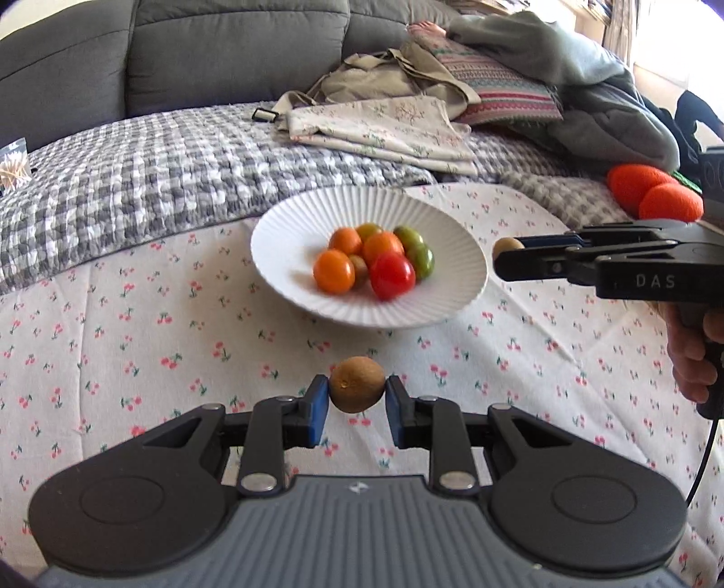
Along the horizontal axis of the image, is the cherry-print cloth seen at (139, 335) left or right of the white ribbed plate seen at (292, 233)?
(1) right (2) left
-> (2) left
left or right: which way does the red tomato seen at (393, 272) go to reach the cherry-print cloth seen at (139, 335)?
(1) right (2) left
-> (2) left
Is the red tomato seen at (393, 272) too wide for the jaws at an opening of 8 cm?
(1) No (2) Yes
-> (1) No
To drag the cherry-print cloth seen at (139, 335) across to the white ribbed plate seen at (292, 233), does it go up or down in the image?
(1) up (2) down
-> (1) up
